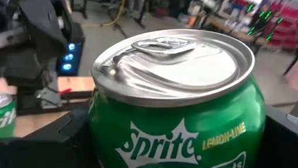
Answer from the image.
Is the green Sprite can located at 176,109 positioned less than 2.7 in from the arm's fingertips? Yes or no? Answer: yes
